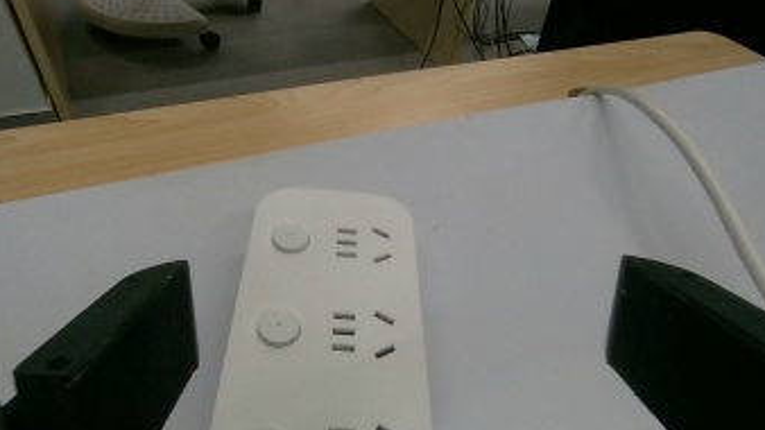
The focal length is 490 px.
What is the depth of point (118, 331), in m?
0.07
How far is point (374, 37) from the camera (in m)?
1.79
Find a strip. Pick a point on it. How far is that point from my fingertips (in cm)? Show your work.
Where the fingertips would meet: pixel (393, 286), depth ≈ 11.4 cm
Strip: pixel (324, 356), depth ≈ 16.4 cm
Forward = object depth - fingertip depth = 16.4 - 11.4 = 5.0 cm
Right of the fingertips ≈ -1.8 cm
Down from the fingertips ≈ 2.7 cm
Straight-line distance = √(forward² + right² + down²) = √(5.0² + (-1.8)² + 2.7²) = 6.0 cm
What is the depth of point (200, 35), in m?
1.61
